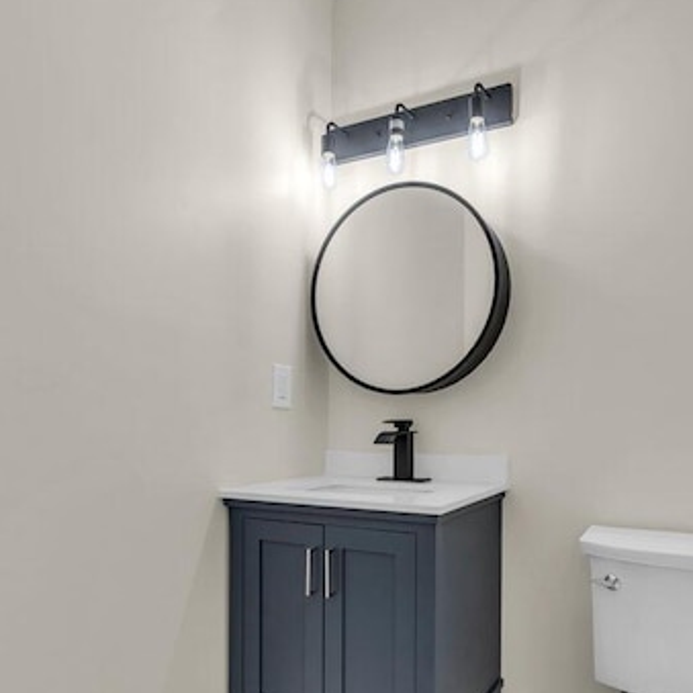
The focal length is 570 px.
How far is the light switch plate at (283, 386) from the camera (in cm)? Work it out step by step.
Edge pixels: (283, 363), (281, 409)
Real size ≈ 13.5 cm
Size in pixels = √((283 - 281)² + (409 - 363)²) = 46 px
Depth = focal length × real size / size in pixels = 570 × 13.5 / 46 = 167.3 cm
